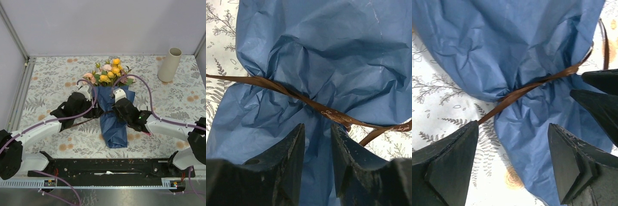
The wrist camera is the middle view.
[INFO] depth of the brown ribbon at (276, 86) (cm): 16.7
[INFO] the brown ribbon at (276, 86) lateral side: left
